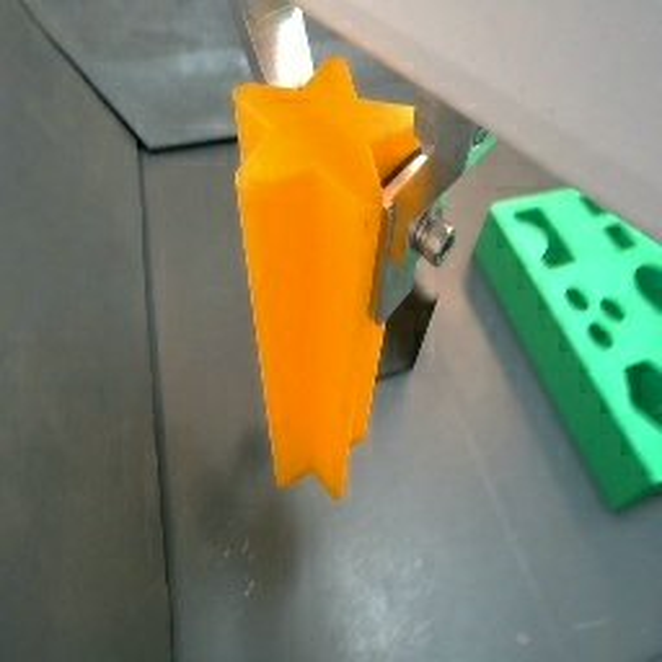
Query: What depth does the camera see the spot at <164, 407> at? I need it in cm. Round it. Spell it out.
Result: thirty-three centimetres
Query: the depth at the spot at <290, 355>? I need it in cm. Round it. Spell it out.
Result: fifteen centimetres
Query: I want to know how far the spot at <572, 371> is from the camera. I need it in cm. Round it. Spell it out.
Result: thirty-four centimetres
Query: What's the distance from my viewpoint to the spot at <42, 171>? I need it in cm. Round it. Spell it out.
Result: thirty-four centimetres
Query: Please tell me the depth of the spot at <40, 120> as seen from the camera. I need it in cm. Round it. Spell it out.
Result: thirty-seven centimetres
